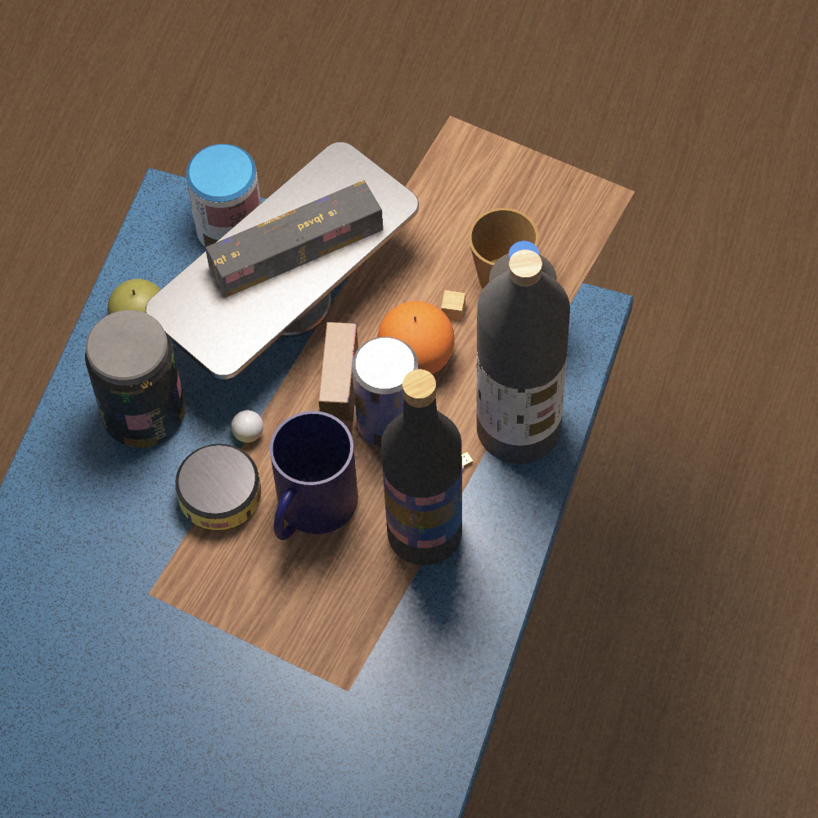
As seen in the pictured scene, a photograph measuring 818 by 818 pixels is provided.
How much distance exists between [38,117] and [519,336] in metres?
1.669

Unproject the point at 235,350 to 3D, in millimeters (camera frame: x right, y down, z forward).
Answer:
(-176, -59, 2305)

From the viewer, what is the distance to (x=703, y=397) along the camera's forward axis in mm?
3328

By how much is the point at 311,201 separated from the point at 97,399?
1.014ft

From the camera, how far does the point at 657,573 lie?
319.3 cm

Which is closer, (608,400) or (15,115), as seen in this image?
(608,400)

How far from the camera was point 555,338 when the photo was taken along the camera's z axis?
2.143m

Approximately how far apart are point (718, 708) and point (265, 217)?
3.588 feet

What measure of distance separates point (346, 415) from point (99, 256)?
1.242m

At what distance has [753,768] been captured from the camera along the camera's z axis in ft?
10.009

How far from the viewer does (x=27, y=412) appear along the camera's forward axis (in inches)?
131.52

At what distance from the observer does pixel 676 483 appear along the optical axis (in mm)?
3261

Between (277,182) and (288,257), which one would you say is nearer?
(288,257)

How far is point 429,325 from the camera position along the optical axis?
7.672 feet

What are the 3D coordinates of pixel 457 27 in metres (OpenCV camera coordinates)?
(0.078, -0.613, 3.667)

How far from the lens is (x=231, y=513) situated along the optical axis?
7.492 feet

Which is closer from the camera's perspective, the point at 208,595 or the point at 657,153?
the point at 208,595
